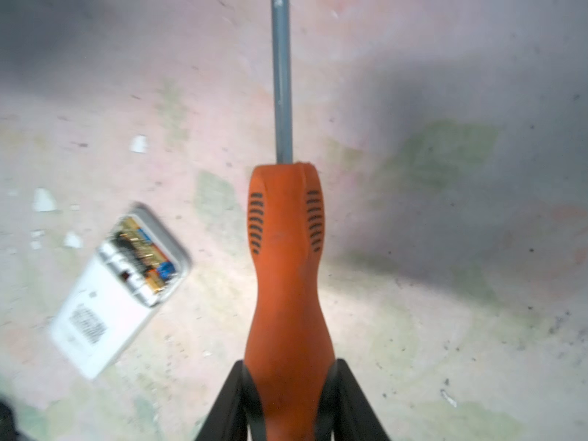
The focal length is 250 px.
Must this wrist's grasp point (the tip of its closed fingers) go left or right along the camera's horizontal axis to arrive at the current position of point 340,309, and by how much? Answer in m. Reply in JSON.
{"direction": "right", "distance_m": 0.031}

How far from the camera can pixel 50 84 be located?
16.3cm

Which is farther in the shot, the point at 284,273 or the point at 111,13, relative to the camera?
the point at 111,13

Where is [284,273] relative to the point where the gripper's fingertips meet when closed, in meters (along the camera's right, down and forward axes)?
(0.001, -0.041, -0.027)

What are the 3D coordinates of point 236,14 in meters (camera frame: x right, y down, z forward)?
(-0.030, -0.098, 0.130)

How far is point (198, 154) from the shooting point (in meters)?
0.147

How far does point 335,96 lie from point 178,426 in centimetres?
24.8

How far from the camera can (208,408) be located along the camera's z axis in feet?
0.587

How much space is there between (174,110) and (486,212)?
0.562 feet

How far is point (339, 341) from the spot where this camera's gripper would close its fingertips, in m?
0.063

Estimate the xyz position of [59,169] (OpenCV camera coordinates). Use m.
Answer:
(-0.167, -0.034, 0.174)

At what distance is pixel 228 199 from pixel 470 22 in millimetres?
136

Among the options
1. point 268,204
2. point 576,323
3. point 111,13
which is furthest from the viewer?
point 111,13

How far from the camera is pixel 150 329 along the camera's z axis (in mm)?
179

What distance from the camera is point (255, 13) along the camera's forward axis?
5.03 inches

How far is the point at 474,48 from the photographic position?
11.0 centimetres

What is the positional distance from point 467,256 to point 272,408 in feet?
0.367

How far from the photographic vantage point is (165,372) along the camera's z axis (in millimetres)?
183

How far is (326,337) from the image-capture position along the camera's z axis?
0.070 meters

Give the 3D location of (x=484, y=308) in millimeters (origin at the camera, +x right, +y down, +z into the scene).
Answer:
(95, 41, 125)

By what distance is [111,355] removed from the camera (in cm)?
17.2

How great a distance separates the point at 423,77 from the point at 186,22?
124 mm

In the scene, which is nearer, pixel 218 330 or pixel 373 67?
pixel 373 67

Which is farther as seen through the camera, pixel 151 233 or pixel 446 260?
pixel 151 233

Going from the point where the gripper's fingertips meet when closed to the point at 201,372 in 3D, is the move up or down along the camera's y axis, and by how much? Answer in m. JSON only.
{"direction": "down", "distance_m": 0.049}

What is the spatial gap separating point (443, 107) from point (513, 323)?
104mm

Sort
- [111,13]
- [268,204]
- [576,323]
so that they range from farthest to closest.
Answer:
[111,13]
[576,323]
[268,204]
